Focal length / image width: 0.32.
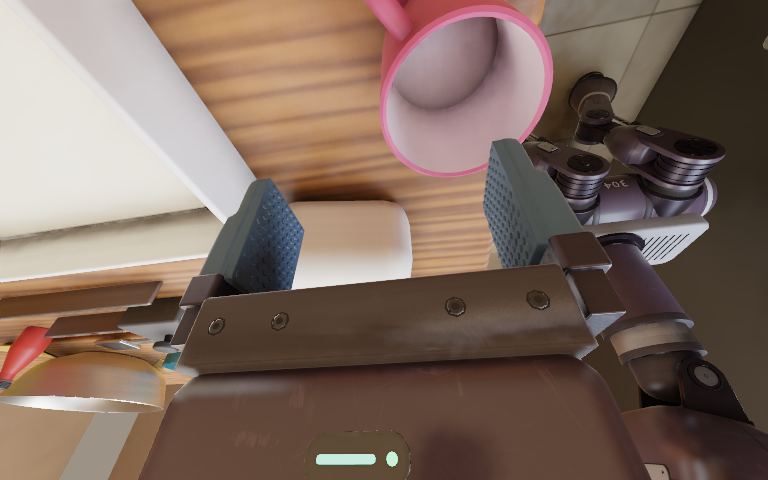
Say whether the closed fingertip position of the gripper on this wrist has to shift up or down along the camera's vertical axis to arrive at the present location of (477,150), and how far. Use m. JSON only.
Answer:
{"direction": "up", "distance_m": 0.041}

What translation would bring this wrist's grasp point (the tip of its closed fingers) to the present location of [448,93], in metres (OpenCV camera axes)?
(0.055, -0.100, 0.098)

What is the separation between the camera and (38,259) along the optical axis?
338mm

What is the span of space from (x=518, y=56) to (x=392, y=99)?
85 millimetres

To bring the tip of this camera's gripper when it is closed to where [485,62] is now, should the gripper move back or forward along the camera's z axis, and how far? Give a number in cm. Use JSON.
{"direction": "forward", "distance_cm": 8.0}

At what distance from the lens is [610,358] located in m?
1.389

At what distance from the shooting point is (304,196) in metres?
0.326

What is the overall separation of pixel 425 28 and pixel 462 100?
0.121 meters

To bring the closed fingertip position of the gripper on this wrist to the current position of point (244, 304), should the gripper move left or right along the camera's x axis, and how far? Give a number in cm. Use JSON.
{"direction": "left", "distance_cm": 3.7}

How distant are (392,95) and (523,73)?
3.51 inches

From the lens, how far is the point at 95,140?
0.246 meters

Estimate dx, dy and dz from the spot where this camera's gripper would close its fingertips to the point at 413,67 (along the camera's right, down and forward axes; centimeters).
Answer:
(2.4, -11.2, 8.3)

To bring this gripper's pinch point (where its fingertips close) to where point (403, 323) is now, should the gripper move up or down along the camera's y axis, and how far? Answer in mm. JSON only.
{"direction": "down", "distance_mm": 42}

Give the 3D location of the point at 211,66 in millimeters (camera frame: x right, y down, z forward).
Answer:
(-137, -138, 216)

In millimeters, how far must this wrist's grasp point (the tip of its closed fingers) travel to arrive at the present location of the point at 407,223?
178

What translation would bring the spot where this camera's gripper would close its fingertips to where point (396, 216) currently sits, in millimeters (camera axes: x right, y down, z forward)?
(14, -3, 166)

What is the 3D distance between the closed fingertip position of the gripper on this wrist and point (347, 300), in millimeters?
73

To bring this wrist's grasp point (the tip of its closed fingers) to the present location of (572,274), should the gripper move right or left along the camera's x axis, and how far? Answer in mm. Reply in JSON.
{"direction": "right", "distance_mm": 48}

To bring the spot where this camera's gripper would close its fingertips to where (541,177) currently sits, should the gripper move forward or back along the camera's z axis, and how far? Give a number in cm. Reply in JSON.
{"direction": "back", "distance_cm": 3.9}

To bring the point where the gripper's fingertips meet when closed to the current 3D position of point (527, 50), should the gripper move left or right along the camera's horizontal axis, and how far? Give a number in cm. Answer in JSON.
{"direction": "right", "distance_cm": 8.0}
